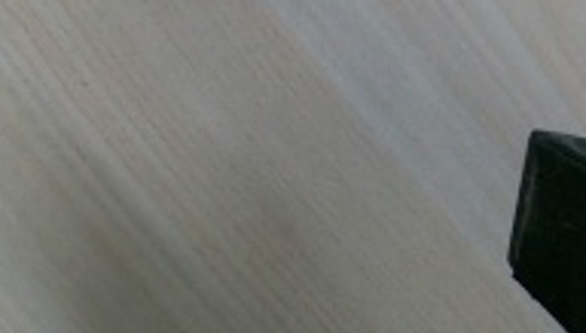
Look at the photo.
what depth is the spot at pixel (376, 35) at
Measure in inches.
5.7 in
Say the depth of the spot at pixel (99, 297). Measure in inches.
5.1 in
Compute the norm of the vector from the spot at pixel (99, 297) to the spot at pixel (264, 114). Measure in inches.
2.0 in
Please verify whether the lens is less than 4 in from the spot at pixel (383, 328).
no
